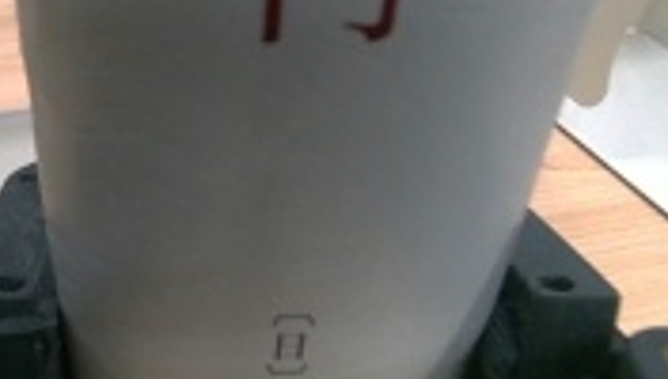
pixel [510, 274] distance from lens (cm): 8.6
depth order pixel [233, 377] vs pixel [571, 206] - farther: pixel [571, 206]
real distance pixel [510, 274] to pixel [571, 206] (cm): 20.6
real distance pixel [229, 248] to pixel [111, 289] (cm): 1.2
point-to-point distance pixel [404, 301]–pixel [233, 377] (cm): 1.6
